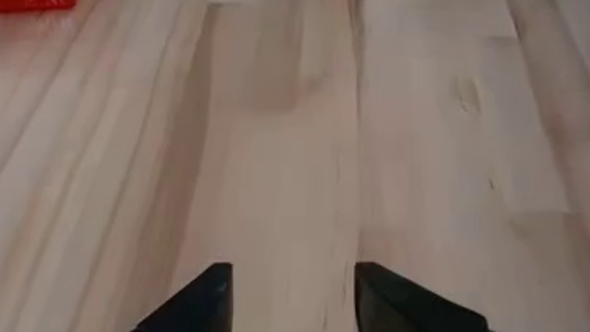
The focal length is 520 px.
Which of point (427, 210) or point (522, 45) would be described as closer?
point (427, 210)

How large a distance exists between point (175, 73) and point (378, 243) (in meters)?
0.226

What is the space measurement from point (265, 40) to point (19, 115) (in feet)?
0.705

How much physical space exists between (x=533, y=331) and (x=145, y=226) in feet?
0.775

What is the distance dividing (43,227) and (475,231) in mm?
277

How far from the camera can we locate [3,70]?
437 millimetres

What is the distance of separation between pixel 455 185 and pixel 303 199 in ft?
0.335

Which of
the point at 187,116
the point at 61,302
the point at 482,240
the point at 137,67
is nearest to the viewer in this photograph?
the point at 61,302

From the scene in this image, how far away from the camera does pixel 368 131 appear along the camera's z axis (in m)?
0.385

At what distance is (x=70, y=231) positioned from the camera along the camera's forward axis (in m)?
0.323

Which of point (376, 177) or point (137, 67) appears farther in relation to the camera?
point (137, 67)

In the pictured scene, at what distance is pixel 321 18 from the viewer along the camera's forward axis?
0.482 meters

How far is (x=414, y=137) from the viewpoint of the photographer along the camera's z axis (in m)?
0.381

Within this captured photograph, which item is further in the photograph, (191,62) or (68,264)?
(191,62)

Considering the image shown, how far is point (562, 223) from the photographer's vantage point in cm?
33.0

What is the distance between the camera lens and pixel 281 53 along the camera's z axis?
1.470 feet

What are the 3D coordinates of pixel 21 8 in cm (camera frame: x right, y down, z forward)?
(-27.0, -15.5, 49.5)

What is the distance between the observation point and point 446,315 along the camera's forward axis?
8.0 centimetres

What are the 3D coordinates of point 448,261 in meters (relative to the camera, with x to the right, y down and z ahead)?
(0.091, 0.057, 0.310)

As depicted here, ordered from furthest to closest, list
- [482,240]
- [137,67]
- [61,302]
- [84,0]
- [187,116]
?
[84,0] > [137,67] > [187,116] > [482,240] > [61,302]

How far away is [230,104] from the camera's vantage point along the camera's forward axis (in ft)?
1.326

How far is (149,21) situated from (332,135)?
22.5 cm

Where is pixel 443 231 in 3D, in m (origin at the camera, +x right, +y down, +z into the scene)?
(0.092, 0.041, 0.326)
